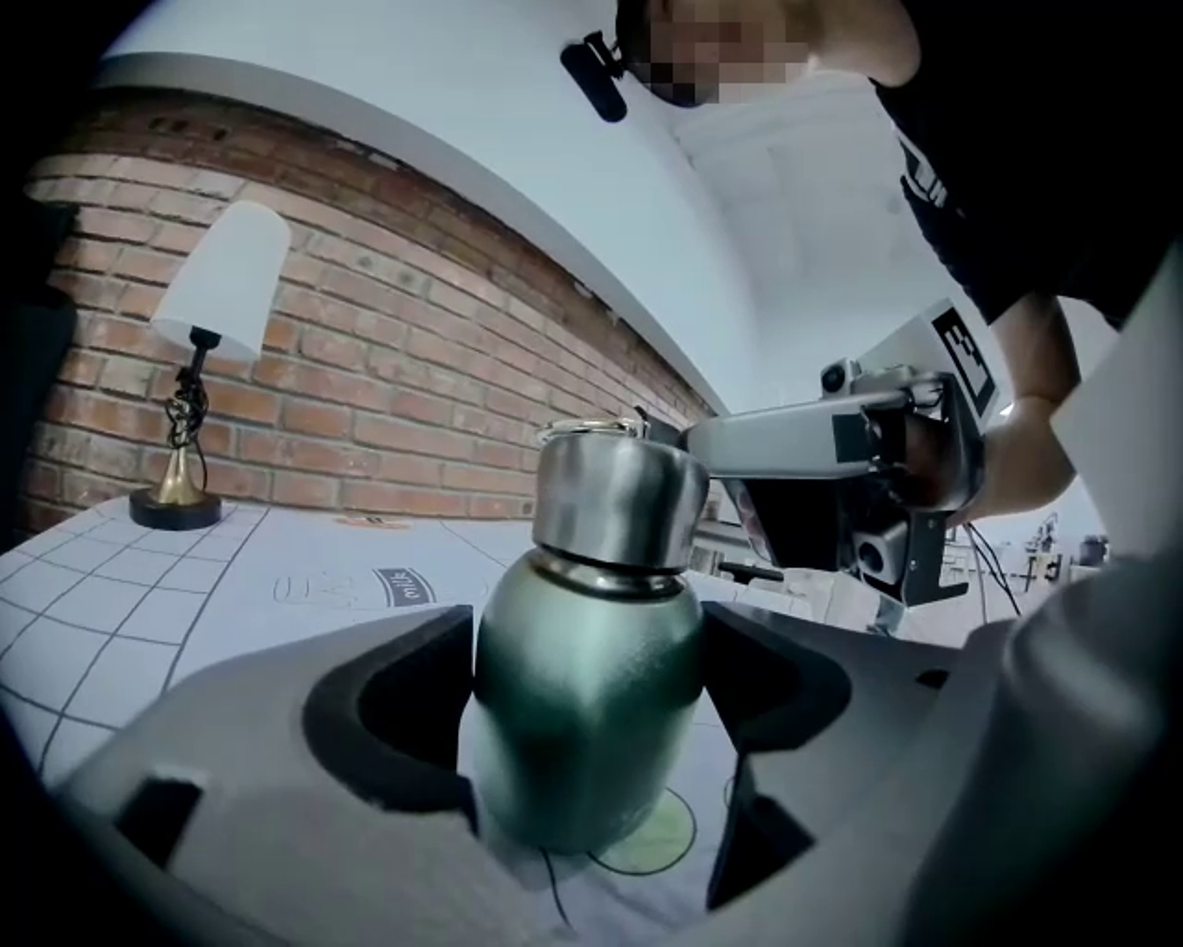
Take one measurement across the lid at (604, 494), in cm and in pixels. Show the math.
Actual span: about 5.1 cm
Endpoints: (536, 485), (701, 509)
Apparent span = sqrt((701 - 536)^2 + (509 - 485)^2) = 167 px
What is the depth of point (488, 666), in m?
0.074
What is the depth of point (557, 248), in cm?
58.2
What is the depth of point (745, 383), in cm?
187.7
